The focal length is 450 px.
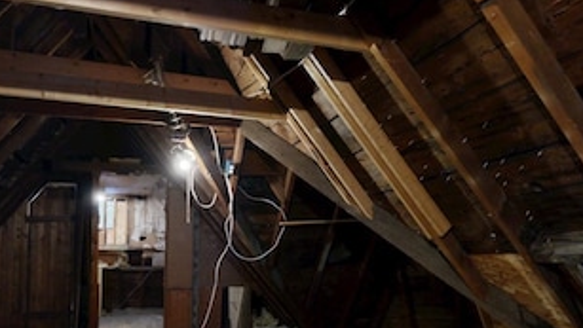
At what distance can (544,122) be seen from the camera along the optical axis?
5.89ft

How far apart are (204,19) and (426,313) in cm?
456

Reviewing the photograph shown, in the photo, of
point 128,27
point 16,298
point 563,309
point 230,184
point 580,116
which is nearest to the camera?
point 580,116

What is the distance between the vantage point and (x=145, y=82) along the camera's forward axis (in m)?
3.01

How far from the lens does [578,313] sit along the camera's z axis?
2489 mm

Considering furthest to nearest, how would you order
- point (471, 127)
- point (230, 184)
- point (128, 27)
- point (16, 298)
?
point (16, 298), point (230, 184), point (128, 27), point (471, 127)

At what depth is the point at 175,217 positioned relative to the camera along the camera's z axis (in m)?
5.19

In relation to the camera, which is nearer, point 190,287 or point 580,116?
point 580,116

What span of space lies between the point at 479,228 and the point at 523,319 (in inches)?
29.6

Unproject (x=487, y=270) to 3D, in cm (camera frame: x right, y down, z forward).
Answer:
(117, 67, 278)

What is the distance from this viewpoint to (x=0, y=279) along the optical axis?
17.6 ft

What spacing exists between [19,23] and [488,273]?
367 cm

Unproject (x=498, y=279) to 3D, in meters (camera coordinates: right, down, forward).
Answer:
(1.23, 0.72, 2.76)

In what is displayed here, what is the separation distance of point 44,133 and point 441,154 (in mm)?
4606

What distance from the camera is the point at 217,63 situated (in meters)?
3.49

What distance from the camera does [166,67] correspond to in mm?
3480

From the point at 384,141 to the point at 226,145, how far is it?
220 cm

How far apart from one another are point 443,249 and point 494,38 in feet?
4.70

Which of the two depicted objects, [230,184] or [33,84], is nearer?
[33,84]

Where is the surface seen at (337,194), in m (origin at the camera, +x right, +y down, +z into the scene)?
(0.32, 0.25, 3.38)

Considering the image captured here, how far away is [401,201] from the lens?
2.81 metres

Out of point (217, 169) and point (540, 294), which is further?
point (217, 169)

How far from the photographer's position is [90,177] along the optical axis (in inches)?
214
